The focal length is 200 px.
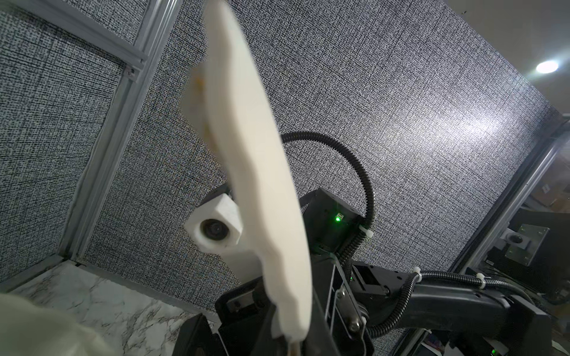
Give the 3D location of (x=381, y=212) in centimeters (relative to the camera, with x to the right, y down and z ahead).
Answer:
(25.4, 8.2, 57.6)

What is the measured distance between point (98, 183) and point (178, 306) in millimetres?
342

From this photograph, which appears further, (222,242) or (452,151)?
(452,151)

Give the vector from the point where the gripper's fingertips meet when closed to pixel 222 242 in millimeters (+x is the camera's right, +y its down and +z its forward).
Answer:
(-49, -11, 45)

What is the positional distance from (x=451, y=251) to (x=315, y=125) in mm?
576

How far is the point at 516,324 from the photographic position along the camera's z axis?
0.216 metres

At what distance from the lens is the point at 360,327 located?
133 mm

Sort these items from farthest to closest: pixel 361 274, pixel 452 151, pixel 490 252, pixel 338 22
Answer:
pixel 490 252 > pixel 452 151 > pixel 338 22 > pixel 361 274

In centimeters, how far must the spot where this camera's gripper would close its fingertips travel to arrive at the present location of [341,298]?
6.2

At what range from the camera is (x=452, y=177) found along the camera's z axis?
1.896 feet

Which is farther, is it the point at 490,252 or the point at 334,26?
the point at 490,252

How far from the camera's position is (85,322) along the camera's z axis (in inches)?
14.94

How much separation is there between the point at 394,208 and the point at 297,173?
0.986ft

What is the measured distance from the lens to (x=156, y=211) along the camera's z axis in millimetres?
515

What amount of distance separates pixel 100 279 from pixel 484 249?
1.065 metres

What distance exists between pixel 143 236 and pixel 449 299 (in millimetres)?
645

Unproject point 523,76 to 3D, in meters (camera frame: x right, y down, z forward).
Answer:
(0.624, -0.271, 0.539)

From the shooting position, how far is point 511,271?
1.930ft

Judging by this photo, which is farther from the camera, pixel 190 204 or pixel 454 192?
pixel 454 192

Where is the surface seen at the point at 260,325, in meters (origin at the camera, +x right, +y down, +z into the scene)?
(-0.025, 0.101, 0.149)

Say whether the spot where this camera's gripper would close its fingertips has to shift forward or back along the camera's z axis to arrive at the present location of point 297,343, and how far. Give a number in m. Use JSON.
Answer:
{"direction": "back", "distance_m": 0.032}

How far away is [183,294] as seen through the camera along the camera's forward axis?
570 mm

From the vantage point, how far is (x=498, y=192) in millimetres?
607

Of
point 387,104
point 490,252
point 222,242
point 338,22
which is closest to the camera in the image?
point 222,242

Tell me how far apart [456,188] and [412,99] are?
0.287m

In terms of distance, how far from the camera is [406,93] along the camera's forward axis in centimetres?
51.3

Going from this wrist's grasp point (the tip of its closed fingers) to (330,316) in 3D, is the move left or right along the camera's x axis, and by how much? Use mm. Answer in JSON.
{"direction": "right", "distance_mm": 23}
